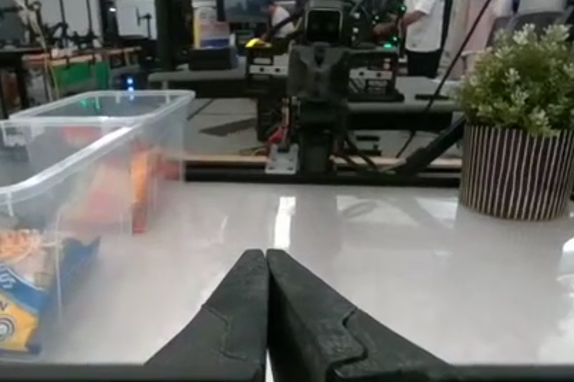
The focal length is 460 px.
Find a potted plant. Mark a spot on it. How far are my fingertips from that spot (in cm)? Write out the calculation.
Where the fingertips would meet: pixel (269, 278), depth ~ 11.0 cm
Potted plant: pixel (533, 93), depth ~ 52.8 cm
Forward = object depth - fingertip depth = 52.8 - 11.0 = 41.8 cm
Right of the fingertips ~ 34.5 cm
Down from the fingertips ~ -14.0 cm
Straight-line distance = sqrt(forward**2 + right**2 + down**2) = sqrt(41.8**2 + 34.5**2 + (-14.0)**2) = 56.0 cm
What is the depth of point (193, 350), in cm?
6.2
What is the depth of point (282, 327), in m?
0.084
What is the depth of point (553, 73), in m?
0.524
